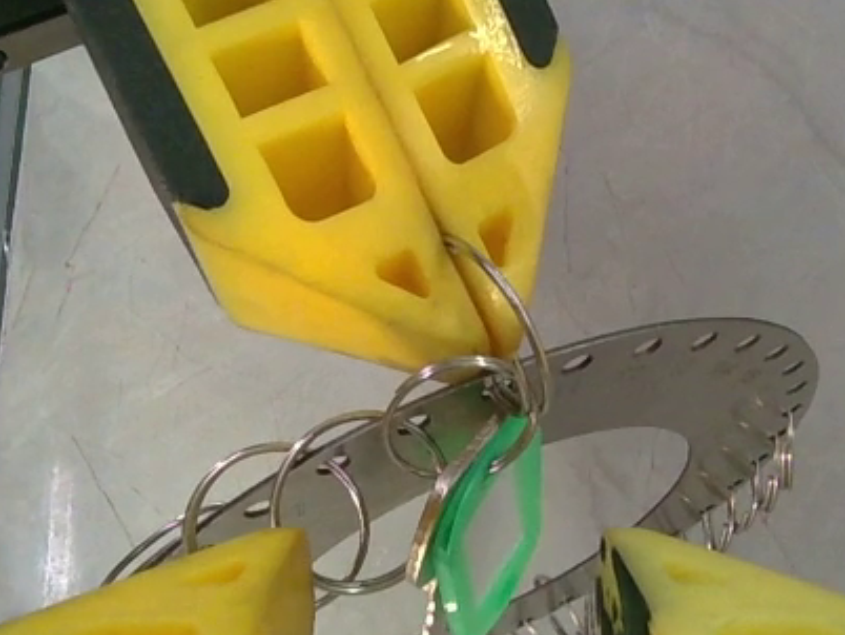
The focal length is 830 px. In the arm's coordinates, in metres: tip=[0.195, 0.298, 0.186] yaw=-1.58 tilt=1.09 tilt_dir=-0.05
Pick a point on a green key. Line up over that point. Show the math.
Green key: pixel (484, 545)
Spot straight below the gripper: (448, 599)
Offset right in the picture ≈ 0.004 m
Offset up in the picture ≈ 0.007 m
Picture right, in the arm's axes = (cos(yaw), sin(yaw)) = (cos(-1.58), sin(-1.58)) = (-0.009, -1.000)
Picture up, in the arm's axes = (-sin(yaw), cos(yaw)) = (1.000, -0.009)
Move = offset right × picture right + offset up × picture up = 0.004 × (-0.009, -1.000) + 0.007 × (1.000, -0.009) = (0.007, -0.004) m
New position = tip + move = (0.195, 0.298) + (0.007, -0.004) = (0.202, 0.294) m
Distance to move = √(0.007² + (-0.004)²) = 0.008 m
Lined up before moving (within 0.02 m)? 0.008 < 0.02, so yes
